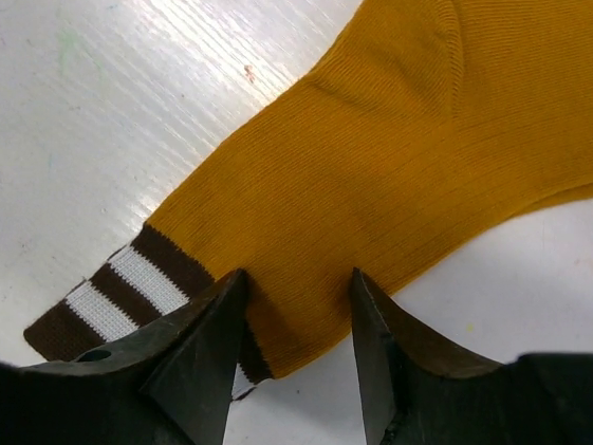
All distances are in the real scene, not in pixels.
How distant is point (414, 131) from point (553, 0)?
6.1 centimetres

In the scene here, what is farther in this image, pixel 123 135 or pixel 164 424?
pixel 123 135

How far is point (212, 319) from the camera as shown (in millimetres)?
101

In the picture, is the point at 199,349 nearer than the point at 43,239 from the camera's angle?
Yes

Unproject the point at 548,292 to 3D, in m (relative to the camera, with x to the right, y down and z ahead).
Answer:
(0.091, 0.025, 0.146)

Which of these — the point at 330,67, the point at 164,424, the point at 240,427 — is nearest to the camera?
the point at 164,424

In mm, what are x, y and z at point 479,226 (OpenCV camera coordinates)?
(63, 1, 141)

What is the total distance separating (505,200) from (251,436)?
130 mm

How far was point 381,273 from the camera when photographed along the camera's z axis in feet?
0.47

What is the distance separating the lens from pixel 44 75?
14.6 centimetres

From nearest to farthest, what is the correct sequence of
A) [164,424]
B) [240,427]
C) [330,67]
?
[164,424]
[330,67]
[240,427]

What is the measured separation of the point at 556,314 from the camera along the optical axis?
14.7 centimetres

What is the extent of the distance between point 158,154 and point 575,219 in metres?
0.15

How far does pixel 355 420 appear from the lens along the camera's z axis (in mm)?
158

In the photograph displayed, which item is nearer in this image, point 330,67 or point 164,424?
point 164,424

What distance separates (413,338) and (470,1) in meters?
0.11

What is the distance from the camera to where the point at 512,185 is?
139 mm

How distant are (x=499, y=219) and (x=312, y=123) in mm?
72

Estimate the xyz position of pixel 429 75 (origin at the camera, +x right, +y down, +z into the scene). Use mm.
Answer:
(44, -48, 135)

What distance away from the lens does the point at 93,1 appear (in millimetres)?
142

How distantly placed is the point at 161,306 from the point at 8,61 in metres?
0.10

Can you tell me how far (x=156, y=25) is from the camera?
5.58 inches

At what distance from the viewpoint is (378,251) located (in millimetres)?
143
